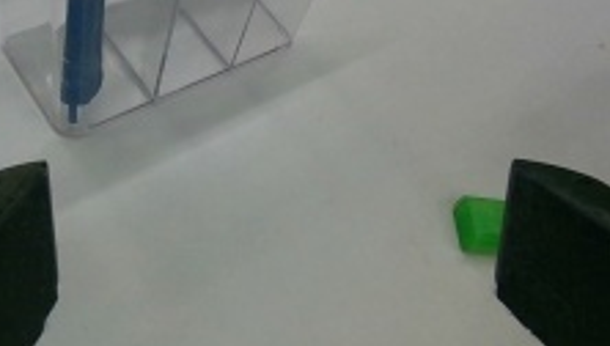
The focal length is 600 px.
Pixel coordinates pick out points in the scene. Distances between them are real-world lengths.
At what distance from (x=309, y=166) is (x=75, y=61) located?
10.8 centimetres

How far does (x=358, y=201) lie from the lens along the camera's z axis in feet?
0.84

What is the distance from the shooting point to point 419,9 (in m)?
0.34

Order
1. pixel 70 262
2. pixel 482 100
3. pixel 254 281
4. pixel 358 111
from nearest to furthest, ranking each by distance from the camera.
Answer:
pixel 70 262 < pixel 254 281 < pixel 358 111 < pixel 482 100

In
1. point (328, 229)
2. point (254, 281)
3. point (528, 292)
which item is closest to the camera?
point (528, 292)

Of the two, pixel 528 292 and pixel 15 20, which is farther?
pixel 15 20

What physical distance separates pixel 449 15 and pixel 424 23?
0.02 m

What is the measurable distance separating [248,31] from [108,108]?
0.07 meters

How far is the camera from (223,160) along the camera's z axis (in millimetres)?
245

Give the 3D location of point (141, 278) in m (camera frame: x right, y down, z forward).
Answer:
(-0.058, 0.037, 0.207)

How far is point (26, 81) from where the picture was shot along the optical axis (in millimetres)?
227

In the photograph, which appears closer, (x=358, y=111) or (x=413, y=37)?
(x=358, y=111)

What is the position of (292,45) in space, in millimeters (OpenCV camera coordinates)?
(-7, -63, 293)

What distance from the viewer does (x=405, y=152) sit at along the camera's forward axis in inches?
11.06

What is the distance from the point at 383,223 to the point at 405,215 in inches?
0.47

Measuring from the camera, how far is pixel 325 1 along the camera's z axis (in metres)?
0.32

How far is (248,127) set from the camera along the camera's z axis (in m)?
0.26

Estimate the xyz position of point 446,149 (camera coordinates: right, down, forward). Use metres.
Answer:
(0.065, -0.011, 0.290)

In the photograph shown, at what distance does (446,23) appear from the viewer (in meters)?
0.34

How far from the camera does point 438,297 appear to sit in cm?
24.6

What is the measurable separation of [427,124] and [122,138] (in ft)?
0.48
